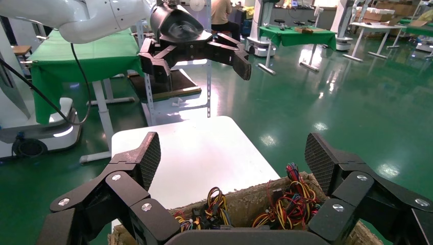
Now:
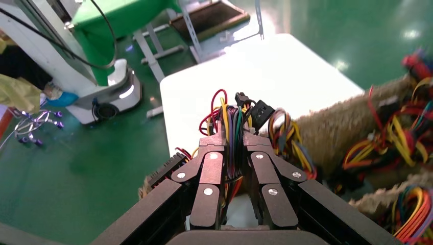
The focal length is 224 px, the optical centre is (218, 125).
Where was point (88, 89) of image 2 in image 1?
[17, 121]
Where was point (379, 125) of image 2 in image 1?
[271, 204]
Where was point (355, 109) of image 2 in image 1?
[260, 192]
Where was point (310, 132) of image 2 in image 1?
[233, 204]
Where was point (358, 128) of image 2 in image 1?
[262, 204]
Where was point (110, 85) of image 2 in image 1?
[48, 123]
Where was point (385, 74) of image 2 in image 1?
[298, 157]
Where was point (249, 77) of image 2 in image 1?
[194, 147]
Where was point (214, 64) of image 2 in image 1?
[166, 128]
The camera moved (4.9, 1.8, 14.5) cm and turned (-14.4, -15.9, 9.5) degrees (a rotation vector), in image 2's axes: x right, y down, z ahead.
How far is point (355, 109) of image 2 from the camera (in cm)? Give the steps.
In image 1: (260, 192)
Lens distortion: small
Without the rotation = (260, 192) rotated by (14.4, 15.9, -9.5) degrees = (333, 124)
Parallax in x = 333 − 355 = -22 px
Pixels from centre = 333 − 218 = 115 px
Depth = (focal length × move right − pixels from centre × move ahead) / parallax = (224 × 4.9 − 115 × 14.5) / (-22) = (1097.6 − 1667.5) / (-22) = -569.9 / (-22) = 25.9 cm
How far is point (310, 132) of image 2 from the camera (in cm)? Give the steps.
In image 1: (233, 204)
Lens distortion: small
Without the rotation = (233, 204) rotated by (14.4, 15.9, -9.5) degrees = (304, 139)
Parallax in y = 139 − 132 = 7 px, too small to triangulate
Depth by eye ≈ 26.9 cm
